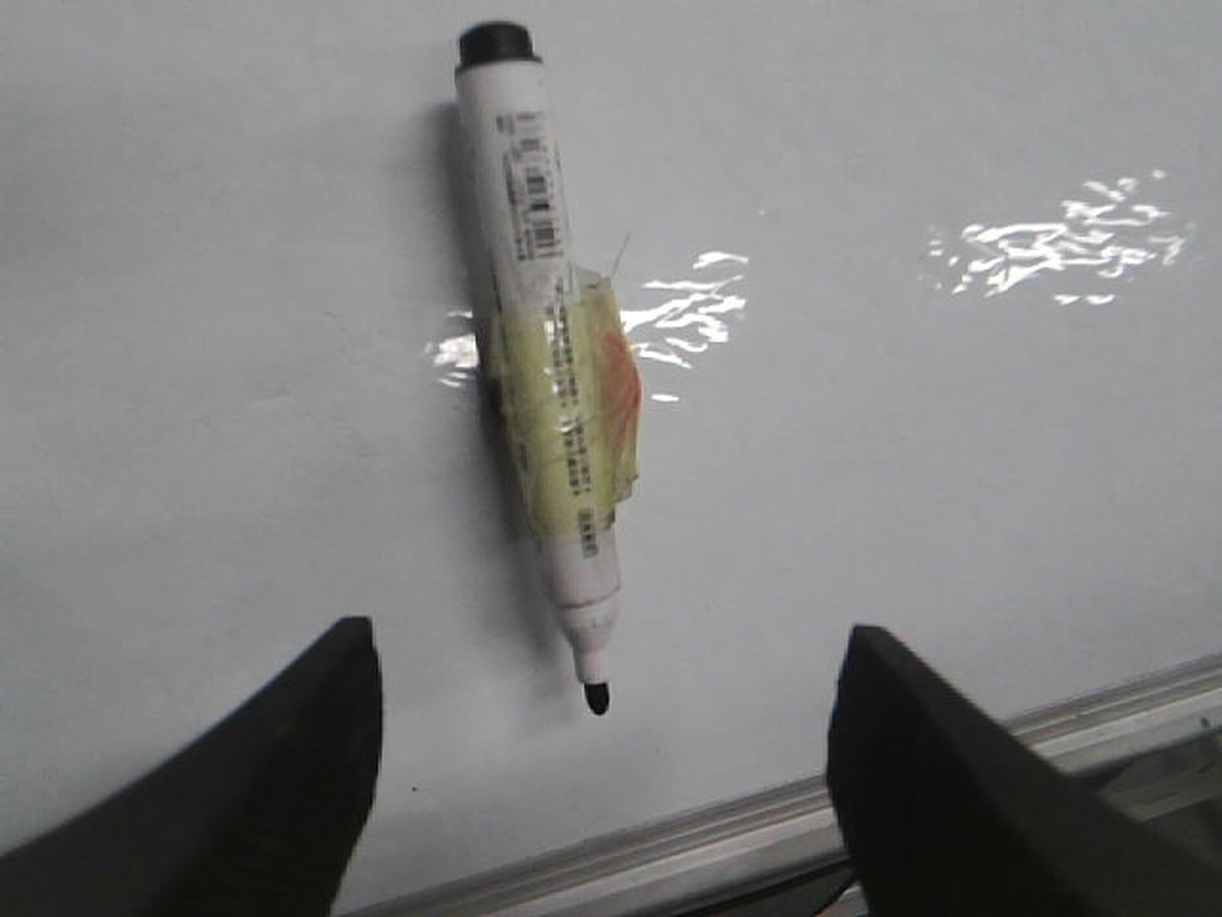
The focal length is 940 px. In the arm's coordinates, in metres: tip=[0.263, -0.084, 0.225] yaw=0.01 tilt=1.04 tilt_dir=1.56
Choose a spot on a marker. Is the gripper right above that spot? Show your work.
Marker: at (558, 358)
Going straight down, the gripper lands at: (565, 911)
Offset right in the picture: about -0.009 m
Offset up in the picture: about 0.070 m
Picture right, in the arm's axes = (cos(yaw), sin(yaw)) = (cos(0.01), sin(0.01)) = (1.000, 0.010)
Picture up, in the arm's axes = (-sin(yaw), cos(yaw)) = (-0.010, 1.000)
Move = offset right * picture right + offset up * picture up = -0.009 * (1.000, 0.010) + 0.070 * (-0.010, 1.000) = (-0.010, 0.070) m
New position = tip + move = (0.263, -0.084) + (-0.010, 0.070) = (0.253, -0.014) m
Distance to move = sqrt((-0.010)^2 + 0.070^2) = 0.071 m
Lined up (within 0.02 m)? 0.071 >= 0.02, so no
